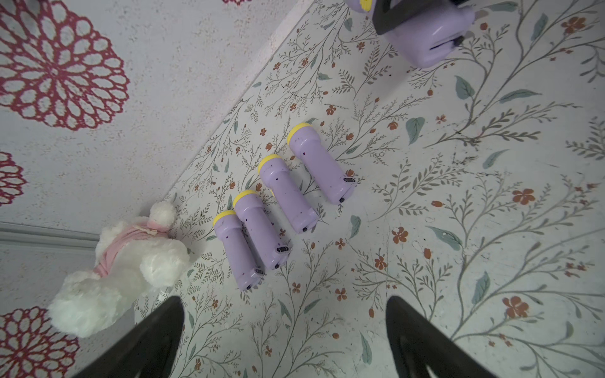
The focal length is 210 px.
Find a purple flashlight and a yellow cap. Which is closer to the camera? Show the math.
Purple flashlight: pixel (337, 185), depth ≈ 25.4 cm
Yellow cap: pixel (230, 211), depth ≈ 35.7 cm
Depths: 25.4 < 35.7
Answer: purple flashlight
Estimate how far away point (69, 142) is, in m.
0.43
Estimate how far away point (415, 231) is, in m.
0.22
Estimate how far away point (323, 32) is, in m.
0.39
